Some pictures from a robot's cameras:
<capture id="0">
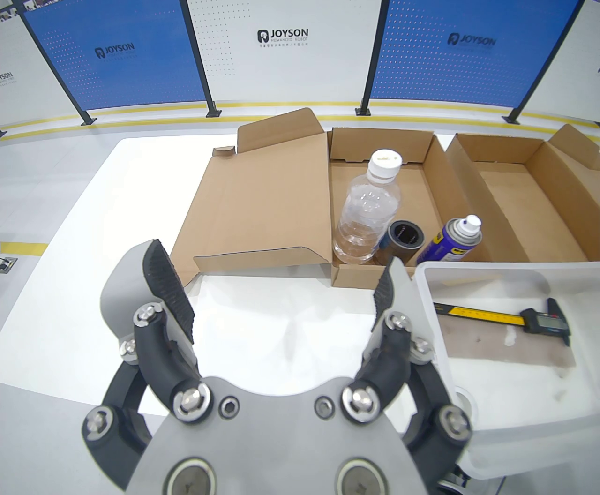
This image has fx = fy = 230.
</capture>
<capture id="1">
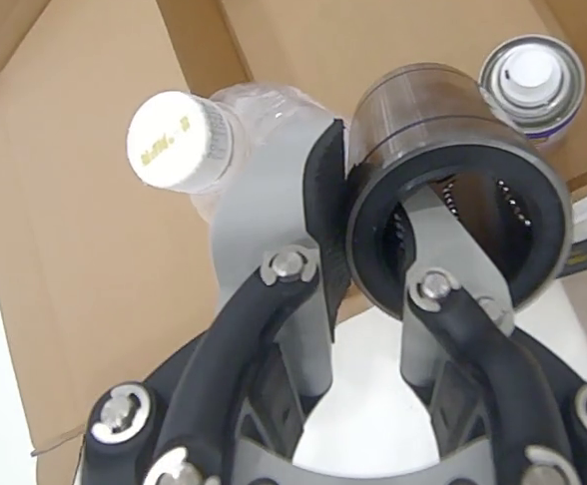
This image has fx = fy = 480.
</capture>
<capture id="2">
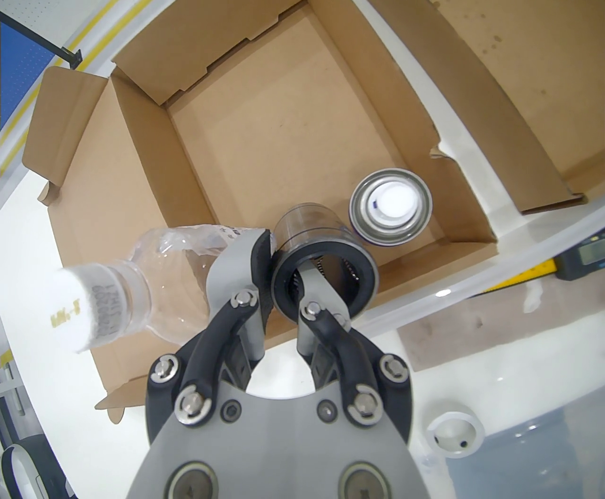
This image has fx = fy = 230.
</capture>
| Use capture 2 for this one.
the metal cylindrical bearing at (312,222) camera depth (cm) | 13.2 |
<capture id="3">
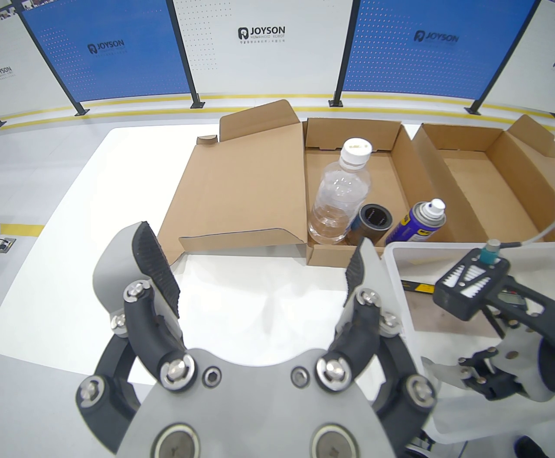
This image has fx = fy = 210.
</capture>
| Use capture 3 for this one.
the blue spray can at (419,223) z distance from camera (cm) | 27.9 |
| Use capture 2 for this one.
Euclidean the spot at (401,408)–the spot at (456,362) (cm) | 19.0 |
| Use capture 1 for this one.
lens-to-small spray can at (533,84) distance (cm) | 16.1 |
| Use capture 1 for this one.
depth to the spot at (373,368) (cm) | 31.1 |
